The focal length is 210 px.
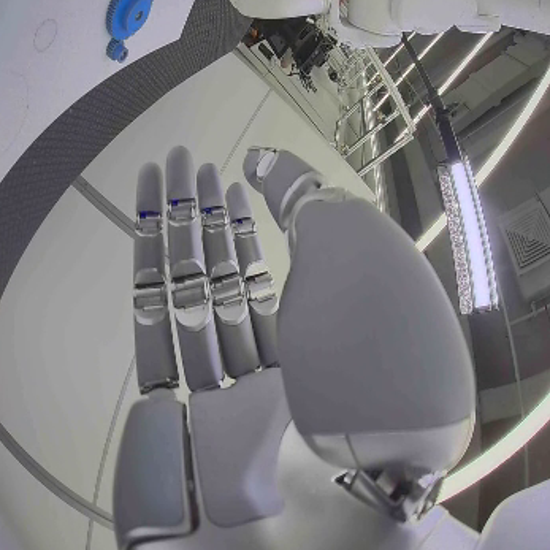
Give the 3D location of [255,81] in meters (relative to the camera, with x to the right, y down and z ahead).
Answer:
(-0.146, -0.983, 1.155)

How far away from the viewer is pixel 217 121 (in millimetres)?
1121

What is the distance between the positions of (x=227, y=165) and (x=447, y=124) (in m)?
1.107

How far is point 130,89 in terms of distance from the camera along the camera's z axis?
258mm

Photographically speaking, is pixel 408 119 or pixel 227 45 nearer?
pixel 227 45

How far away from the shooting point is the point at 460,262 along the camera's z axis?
1.529 ft

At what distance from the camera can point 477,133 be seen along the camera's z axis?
1809 mm

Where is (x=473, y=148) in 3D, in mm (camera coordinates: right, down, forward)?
(2668, -1302, 1898)

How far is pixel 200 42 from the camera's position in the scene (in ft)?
1.113

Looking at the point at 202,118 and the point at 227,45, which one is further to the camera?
the point at 202,118

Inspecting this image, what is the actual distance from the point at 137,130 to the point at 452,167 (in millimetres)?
1403

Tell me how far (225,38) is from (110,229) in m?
0.948

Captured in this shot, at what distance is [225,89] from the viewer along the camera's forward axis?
1098 mm

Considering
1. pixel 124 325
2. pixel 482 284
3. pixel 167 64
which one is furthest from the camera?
pixel 124 325

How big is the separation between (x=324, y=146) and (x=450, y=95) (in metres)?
2.875

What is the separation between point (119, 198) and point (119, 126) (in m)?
0.812

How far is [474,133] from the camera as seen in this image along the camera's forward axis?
6.109 ft

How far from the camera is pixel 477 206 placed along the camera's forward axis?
1.395 ft

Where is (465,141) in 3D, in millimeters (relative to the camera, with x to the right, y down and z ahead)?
(2665, -1433, 2016)

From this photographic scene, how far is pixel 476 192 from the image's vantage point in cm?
42.2

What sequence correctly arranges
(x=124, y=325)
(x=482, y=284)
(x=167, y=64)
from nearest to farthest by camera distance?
(x=167, y=64), (x=482, y=284), (x=124, y=325)

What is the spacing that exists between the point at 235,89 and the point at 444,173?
1.209m

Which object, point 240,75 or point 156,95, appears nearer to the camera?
point 156,95
